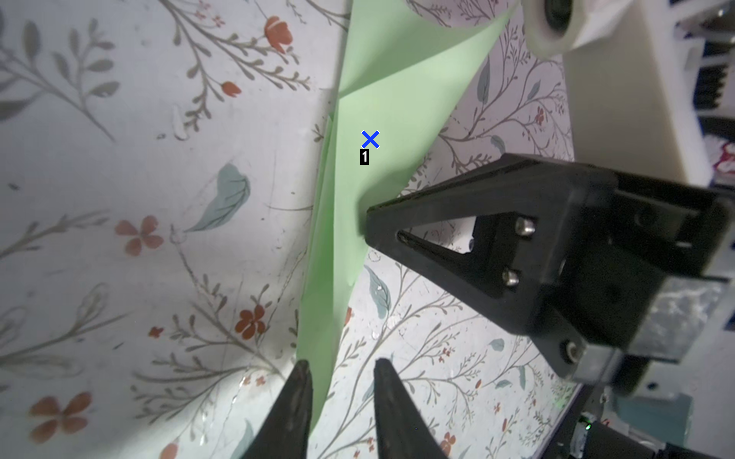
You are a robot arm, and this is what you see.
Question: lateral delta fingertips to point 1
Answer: right: 1.4 centimetres

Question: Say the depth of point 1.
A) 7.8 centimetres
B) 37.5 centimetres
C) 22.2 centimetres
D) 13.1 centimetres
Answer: D

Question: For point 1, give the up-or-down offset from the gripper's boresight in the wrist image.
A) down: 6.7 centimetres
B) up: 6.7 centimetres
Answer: B

